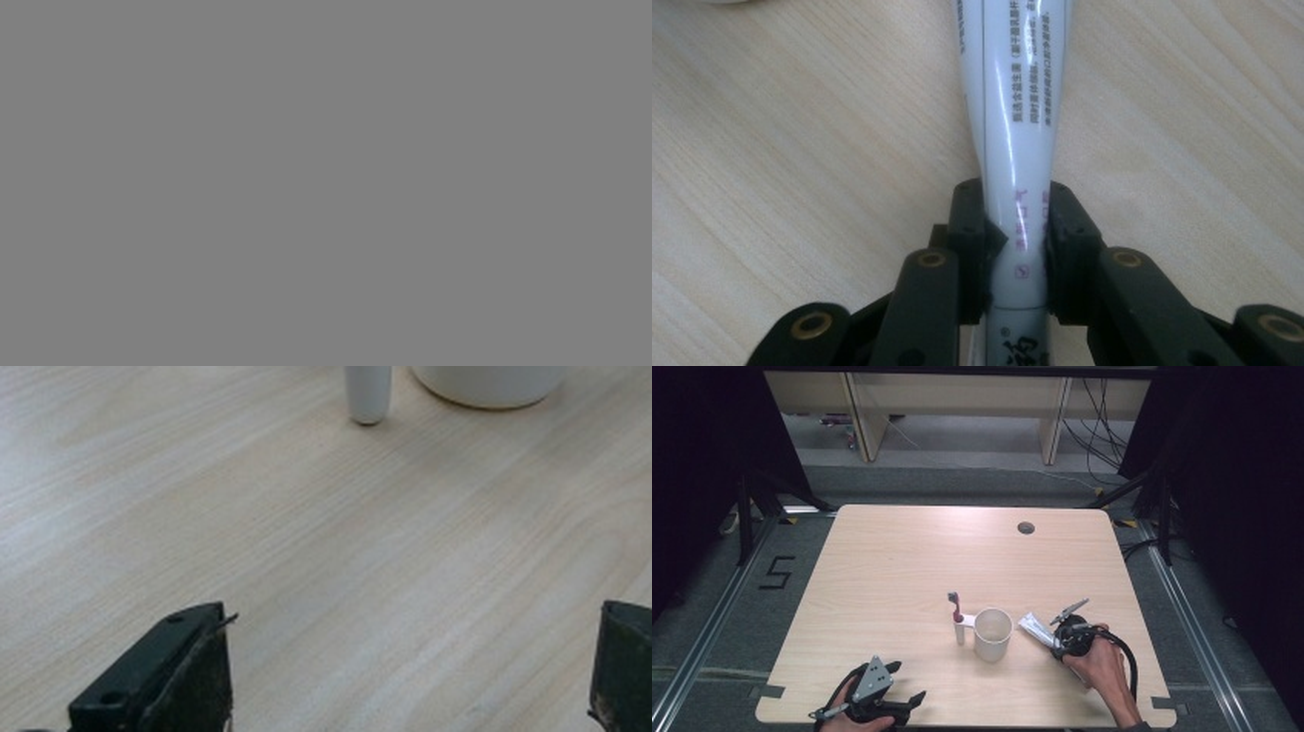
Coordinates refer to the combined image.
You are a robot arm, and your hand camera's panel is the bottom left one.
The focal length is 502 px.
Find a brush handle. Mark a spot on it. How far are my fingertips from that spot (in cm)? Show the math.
Where the fingertips would meet: pixel (415, 627), depth: about 11.4 cm
Brush handle: pixel (367, 371), depth: about 18.2 cm
Forward = object depth - fingertip depth = 18.2 - 11.4 = 6.8 cm
Right of the fingertips: about -1.2 cm
Down from the fingertips: about -8.9 cm
Distance = sqrt(forward^2 + right^2 + down^2) = sqrt(6.8^2 + (-1.2)^2 + (-8.9)^2) = 11.3 cm
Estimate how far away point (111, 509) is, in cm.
17.5
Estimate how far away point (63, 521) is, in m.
0.17
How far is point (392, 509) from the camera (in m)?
0.18
